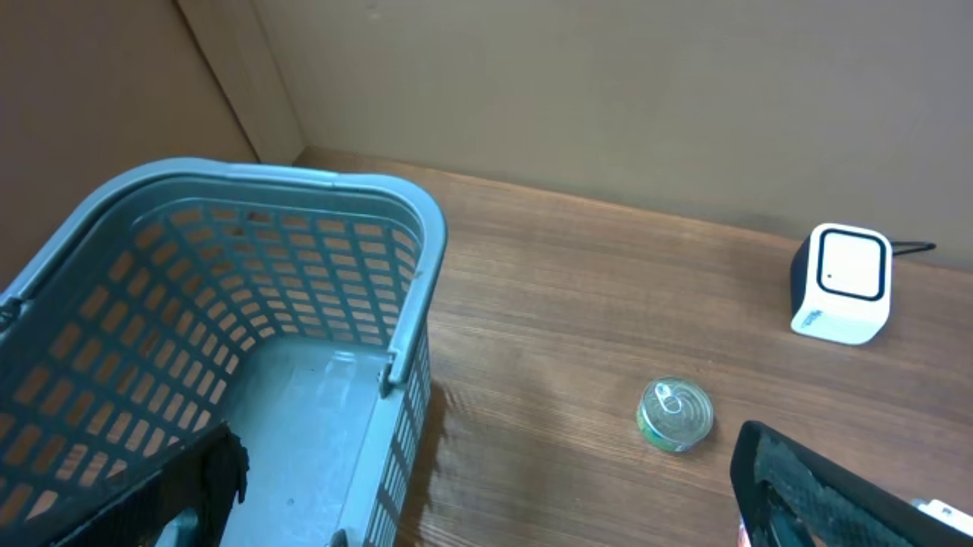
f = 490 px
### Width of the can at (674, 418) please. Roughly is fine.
For the can at (674, 418), the width is 8 centimetres.

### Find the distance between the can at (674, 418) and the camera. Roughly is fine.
Seen from the camera, the can at (674, 418) lies at a depth of 53 centimetres.

